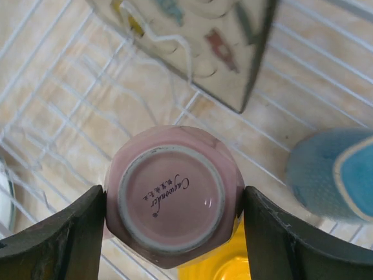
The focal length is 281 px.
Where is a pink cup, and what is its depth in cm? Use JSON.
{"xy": [173, 191], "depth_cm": 12.4}
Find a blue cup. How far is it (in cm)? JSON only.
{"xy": [363, 174], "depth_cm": 16.9}
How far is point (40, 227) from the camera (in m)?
0.09
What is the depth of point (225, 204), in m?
0.12
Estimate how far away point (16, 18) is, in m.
0.38
